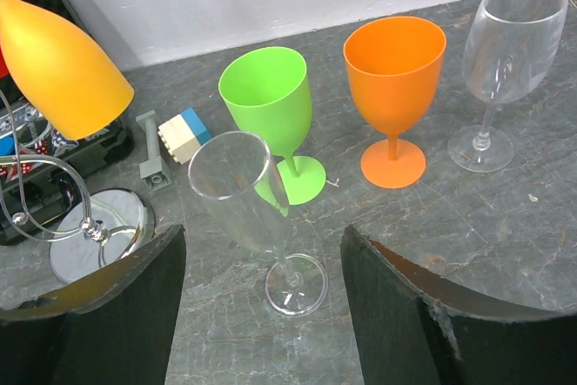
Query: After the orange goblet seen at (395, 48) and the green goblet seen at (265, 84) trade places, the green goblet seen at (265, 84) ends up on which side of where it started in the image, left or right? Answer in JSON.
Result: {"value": "right"}
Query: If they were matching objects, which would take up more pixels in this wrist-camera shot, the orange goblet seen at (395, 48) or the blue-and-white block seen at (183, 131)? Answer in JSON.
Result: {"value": "the orange goblet"}
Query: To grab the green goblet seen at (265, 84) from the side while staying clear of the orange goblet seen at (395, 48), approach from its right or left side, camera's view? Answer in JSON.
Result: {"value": "left"}
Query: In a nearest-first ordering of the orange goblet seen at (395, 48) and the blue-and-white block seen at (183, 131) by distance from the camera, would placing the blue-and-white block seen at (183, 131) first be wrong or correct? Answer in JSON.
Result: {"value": "wrong"}
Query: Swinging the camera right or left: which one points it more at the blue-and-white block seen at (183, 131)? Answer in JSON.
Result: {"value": "left"}
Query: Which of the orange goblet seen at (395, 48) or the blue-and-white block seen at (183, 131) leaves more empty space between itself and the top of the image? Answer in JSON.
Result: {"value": "the blue-and-white block"}
